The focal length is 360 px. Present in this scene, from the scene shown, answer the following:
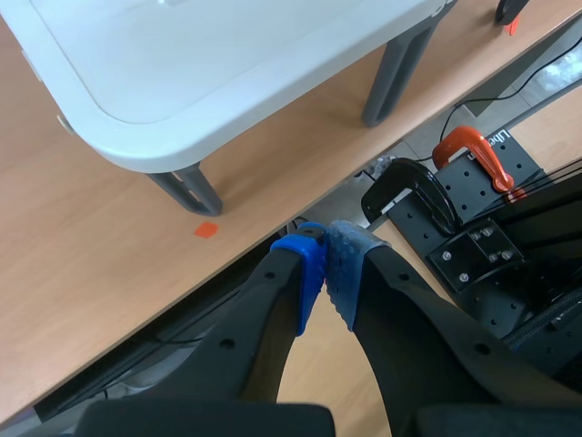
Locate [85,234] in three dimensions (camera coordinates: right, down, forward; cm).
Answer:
(-25.9, 1.1, 44.2)

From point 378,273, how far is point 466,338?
30 mm

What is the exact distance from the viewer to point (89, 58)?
0.230 m

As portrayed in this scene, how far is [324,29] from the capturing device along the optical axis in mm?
242

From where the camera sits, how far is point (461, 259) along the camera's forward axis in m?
0.408

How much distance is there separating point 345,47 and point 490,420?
0.245 m

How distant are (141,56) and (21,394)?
1.344ft

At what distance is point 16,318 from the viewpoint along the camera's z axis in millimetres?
422

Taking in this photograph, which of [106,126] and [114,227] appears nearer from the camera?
[106,126]

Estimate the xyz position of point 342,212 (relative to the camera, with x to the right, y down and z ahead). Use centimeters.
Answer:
(14.4, -3.8, 106.5)

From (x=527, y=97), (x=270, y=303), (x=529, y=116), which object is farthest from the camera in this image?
(x=527, y=97)

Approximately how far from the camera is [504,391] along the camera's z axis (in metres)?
0.057

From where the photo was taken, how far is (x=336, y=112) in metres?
0.472

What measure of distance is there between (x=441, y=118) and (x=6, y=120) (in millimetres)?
1211

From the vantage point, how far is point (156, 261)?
0.437 meters

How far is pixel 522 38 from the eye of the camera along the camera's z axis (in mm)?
500

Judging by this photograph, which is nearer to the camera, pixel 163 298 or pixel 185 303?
pixel 163 298

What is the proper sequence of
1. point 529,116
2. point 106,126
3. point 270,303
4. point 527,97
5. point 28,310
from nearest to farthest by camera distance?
point 270,303 → point 106,126 → point 28,310 → point 529,116 → point 527,97

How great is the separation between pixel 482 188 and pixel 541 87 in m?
1.167

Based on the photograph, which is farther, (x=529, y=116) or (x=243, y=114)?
(x=529, y=116)

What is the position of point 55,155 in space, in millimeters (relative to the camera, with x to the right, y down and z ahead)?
(-310, -92, 461)

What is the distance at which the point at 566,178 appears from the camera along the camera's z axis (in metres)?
0.270

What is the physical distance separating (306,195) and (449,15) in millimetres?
335
